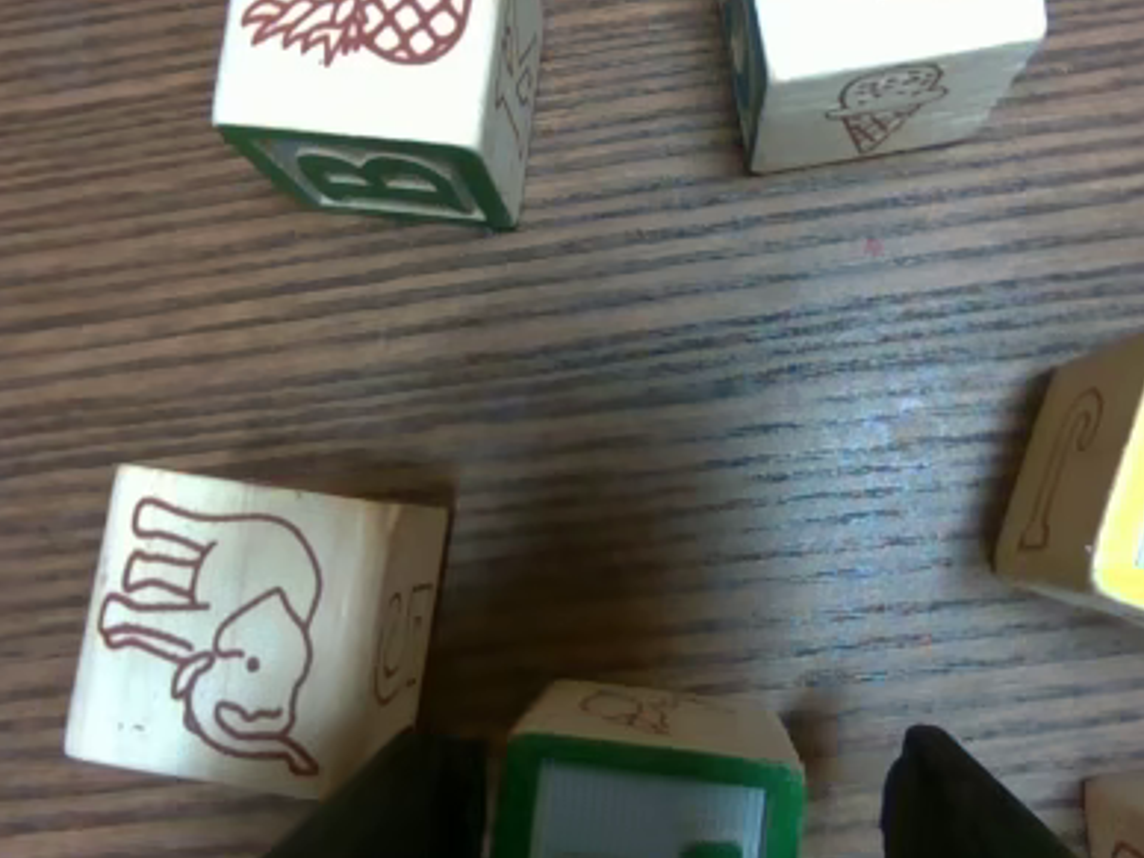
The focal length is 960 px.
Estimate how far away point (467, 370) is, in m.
0.130
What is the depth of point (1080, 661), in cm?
12.4
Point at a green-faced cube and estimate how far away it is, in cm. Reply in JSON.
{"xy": [653, 803], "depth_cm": 8.9}
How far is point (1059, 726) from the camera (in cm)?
12.3
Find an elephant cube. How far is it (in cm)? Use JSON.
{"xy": [266, 585], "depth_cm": 9.8}
